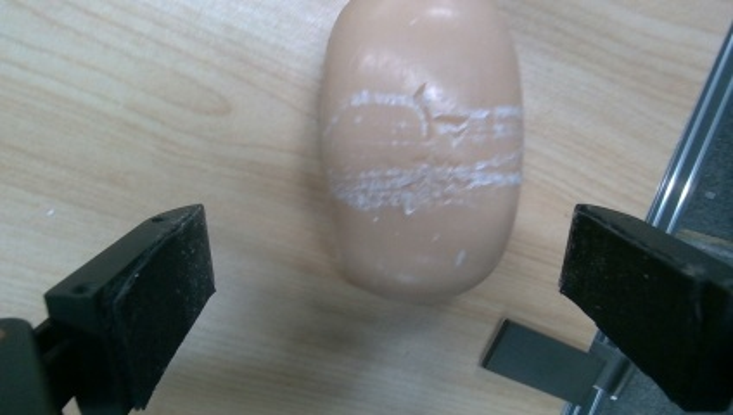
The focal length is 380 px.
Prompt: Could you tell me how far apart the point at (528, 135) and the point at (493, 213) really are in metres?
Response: 0.041

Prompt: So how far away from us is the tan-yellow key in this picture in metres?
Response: can't see any tan-yellow key

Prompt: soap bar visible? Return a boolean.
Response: true

